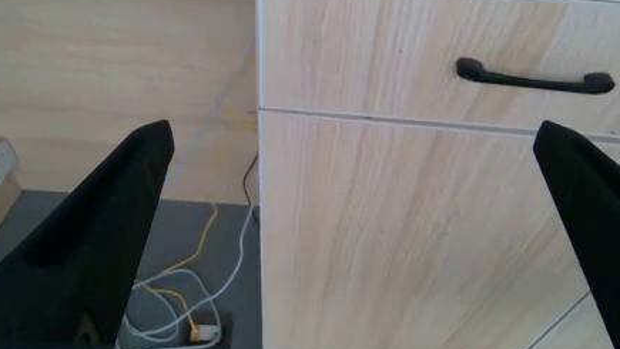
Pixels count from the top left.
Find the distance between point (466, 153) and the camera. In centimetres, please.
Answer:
About 44.3 centimeters
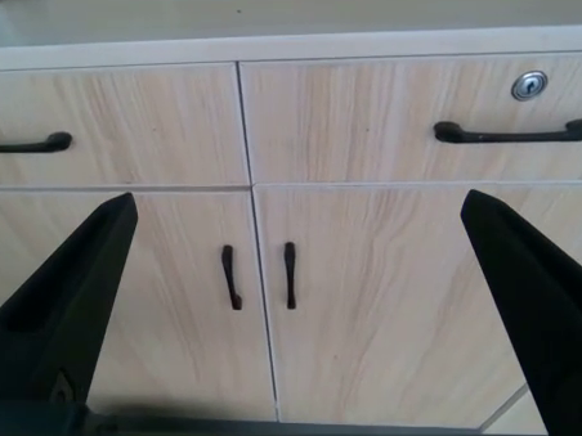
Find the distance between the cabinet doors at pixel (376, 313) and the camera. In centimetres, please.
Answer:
About 59.4 centimeters
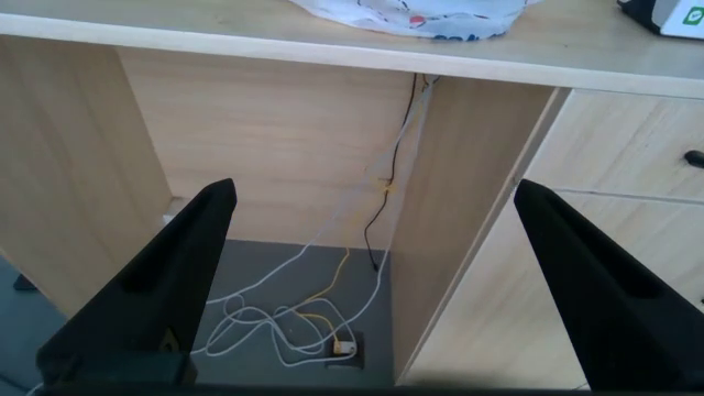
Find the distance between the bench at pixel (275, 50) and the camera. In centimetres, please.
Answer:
About 32.8 centimeters
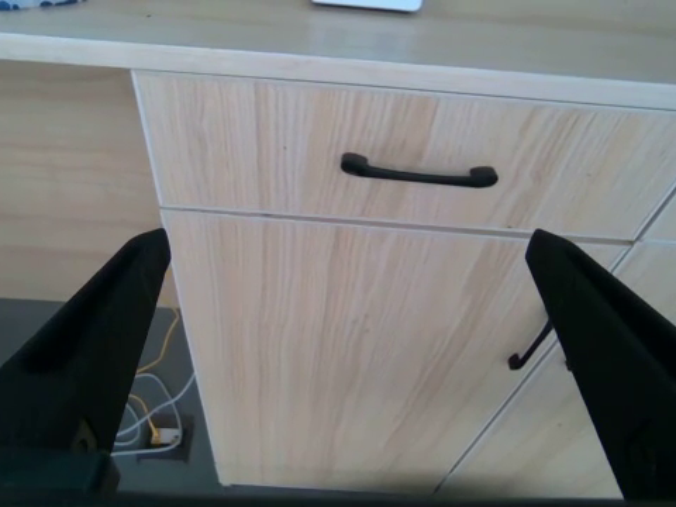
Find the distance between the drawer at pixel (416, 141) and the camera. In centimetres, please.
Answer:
About 36.9 centimeters
